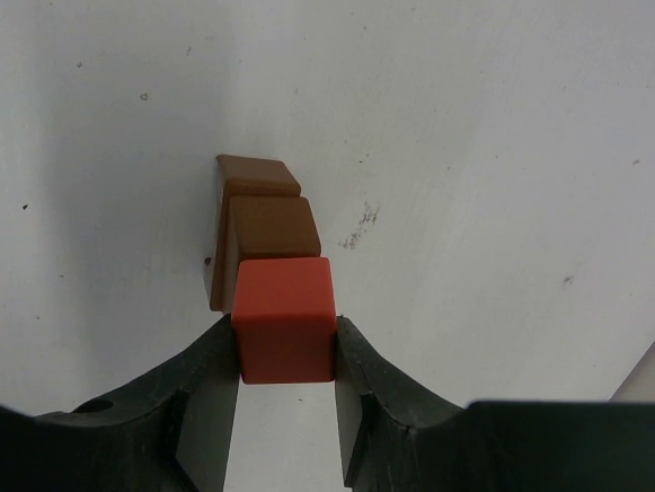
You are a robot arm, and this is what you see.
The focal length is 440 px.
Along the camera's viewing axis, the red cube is 12.6 centimeters out.
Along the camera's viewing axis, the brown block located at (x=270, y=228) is 15.5 centimeters out.
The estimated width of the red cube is 2.9 centimeters.
